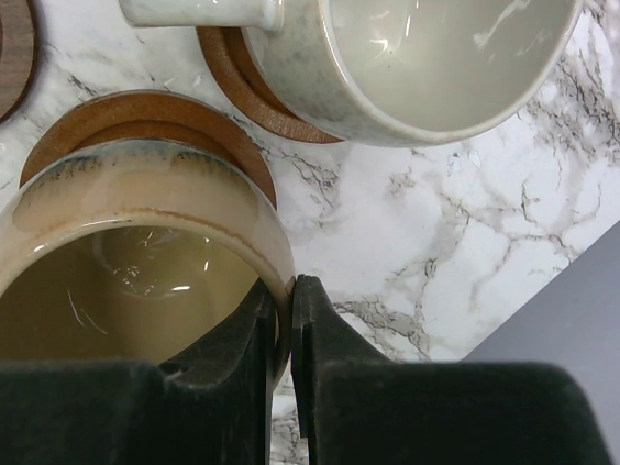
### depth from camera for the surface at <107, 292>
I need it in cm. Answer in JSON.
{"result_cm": 16.9}

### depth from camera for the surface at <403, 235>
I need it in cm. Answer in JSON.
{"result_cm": 24.9}

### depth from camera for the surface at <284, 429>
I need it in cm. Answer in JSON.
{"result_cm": 12.3}

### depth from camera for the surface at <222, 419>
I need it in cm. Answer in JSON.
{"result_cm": 5.1}

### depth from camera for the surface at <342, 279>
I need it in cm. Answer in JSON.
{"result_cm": 24.9}

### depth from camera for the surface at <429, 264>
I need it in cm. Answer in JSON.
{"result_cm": 26.2}

